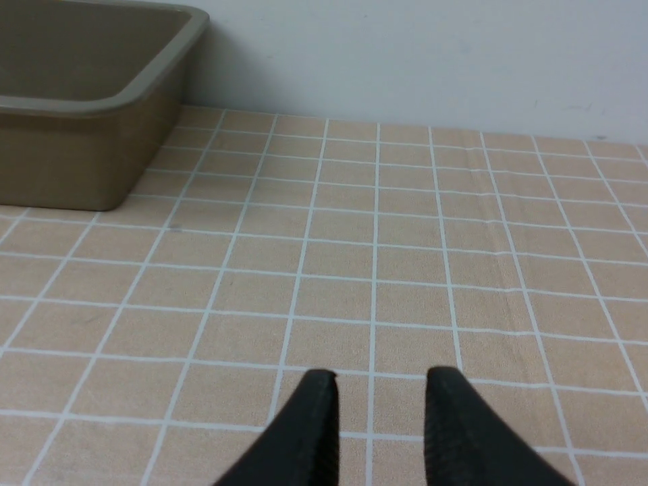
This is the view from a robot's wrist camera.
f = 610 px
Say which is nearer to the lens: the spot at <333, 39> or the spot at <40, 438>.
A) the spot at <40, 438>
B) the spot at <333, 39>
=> A)
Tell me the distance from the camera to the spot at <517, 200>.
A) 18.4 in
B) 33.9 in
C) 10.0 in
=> A)
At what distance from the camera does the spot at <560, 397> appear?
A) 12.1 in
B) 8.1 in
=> A)
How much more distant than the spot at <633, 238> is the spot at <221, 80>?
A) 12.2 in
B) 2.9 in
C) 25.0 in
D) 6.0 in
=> D)
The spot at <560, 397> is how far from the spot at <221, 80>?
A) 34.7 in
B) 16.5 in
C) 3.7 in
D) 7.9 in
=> B)
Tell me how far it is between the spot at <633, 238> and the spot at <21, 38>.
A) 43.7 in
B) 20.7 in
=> B)
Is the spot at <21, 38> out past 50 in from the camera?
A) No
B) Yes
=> A)
